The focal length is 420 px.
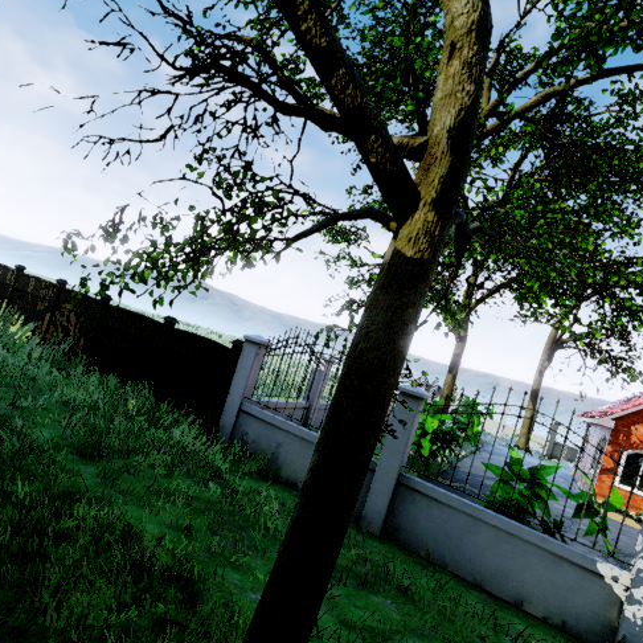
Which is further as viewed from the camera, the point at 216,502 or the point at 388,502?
the point at 388,502

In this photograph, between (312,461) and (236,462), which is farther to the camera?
(236,462)

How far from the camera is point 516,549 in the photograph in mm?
6077

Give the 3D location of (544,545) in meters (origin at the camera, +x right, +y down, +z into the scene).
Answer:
(2.93, 3.00, 5.95)

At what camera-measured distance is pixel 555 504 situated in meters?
15.1

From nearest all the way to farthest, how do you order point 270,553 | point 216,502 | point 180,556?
point 180,556 → point 270,553 → point 216,502

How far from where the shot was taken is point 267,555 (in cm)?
485

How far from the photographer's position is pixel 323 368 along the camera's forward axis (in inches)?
447

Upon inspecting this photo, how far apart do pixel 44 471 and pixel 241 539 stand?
244cm

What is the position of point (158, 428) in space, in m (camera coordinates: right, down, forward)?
(-3.11, 2.01, 7.68)

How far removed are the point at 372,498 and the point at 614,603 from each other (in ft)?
10.3

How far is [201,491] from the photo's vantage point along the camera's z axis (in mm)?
5900

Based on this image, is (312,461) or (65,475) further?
(65,475)

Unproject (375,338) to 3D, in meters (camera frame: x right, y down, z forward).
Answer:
(0.22, 0.07, 1.84)

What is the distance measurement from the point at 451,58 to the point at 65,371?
10679 millimetres

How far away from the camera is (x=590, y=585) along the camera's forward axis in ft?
18.7

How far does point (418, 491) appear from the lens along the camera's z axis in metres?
6.73

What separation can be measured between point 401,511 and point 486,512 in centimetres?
122

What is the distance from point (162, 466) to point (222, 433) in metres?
2.40

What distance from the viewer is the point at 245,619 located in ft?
11.0

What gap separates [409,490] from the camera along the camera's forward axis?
6.79 meters

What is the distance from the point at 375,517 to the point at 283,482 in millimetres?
1796

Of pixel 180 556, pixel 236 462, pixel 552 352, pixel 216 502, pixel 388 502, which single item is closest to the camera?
pixel 180 556
